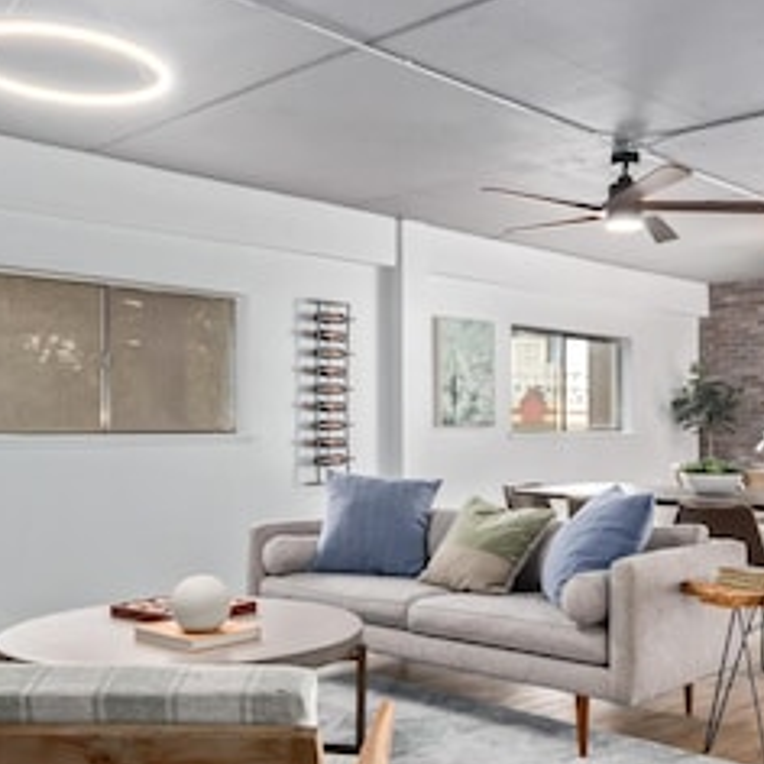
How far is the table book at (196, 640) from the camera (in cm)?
308.3
